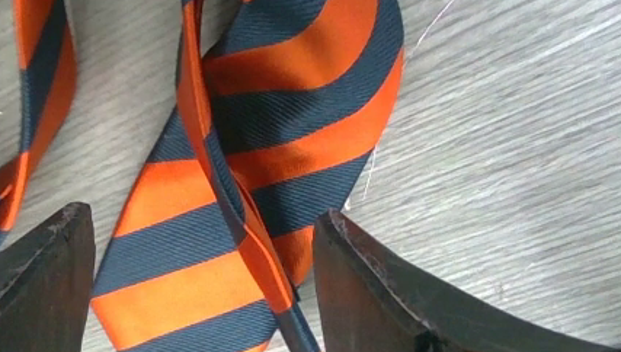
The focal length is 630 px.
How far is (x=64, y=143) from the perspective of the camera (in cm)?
20.5

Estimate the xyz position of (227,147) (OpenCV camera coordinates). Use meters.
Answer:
(-0.024, -0.008, 0.182)

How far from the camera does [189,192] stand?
20.2cm

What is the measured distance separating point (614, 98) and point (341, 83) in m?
0.08

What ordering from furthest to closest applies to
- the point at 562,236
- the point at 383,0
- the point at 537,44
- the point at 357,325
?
the point at 562,236 > the point at 537,44 > the point at 383,0 > the point at 357,325

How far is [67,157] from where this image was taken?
0.682 ft

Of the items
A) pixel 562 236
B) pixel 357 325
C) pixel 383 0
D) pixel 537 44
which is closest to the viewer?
pixel 357 325

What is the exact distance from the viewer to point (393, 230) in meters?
0.21

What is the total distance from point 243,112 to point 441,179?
0.07 m

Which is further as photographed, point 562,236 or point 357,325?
point 562,236

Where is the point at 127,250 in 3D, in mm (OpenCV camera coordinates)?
(-63, 26, 210)

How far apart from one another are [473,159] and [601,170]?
3.6 cm

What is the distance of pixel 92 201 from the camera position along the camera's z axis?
8.49 inches

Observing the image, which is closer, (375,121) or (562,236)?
(375,121)

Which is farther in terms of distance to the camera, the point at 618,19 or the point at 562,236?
the point at 562,236

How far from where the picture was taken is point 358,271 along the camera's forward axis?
0.11 meters

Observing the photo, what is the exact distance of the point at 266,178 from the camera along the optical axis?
0.642 feet

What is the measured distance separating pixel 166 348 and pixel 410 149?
0.11m

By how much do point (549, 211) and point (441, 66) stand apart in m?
0.06

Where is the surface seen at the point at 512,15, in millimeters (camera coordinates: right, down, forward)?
(54, -44, 180)

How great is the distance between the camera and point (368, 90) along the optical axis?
171 mm

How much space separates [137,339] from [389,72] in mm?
131

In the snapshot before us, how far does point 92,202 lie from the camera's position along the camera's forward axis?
0.708ft
